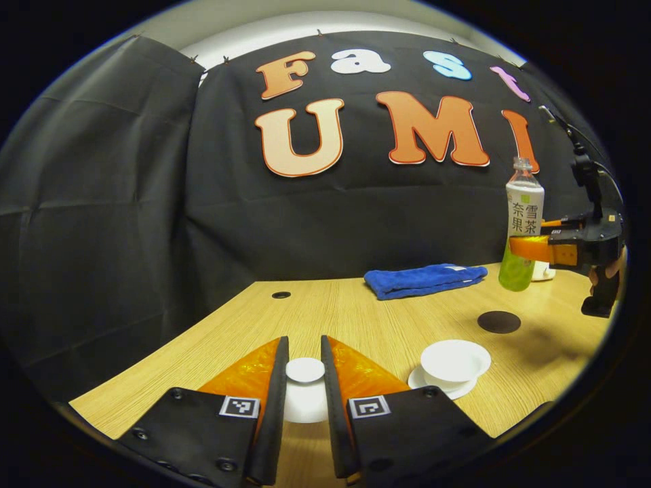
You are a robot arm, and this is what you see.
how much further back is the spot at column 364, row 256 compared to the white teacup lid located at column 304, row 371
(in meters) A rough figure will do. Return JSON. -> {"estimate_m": 0.63}
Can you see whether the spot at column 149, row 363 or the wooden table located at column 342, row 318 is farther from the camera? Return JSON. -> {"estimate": "wooden table located at column 342, row 318"}
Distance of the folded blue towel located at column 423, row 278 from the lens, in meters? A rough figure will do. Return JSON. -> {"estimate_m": 0.59}
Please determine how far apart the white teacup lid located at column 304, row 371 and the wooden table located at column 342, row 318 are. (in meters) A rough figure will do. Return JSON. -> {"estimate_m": 0.38}
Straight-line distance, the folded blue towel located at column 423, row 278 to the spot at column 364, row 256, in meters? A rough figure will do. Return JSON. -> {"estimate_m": 0.22}
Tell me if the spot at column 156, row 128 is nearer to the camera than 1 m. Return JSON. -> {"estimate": true}
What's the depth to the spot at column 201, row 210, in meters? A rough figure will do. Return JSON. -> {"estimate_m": 0.71}
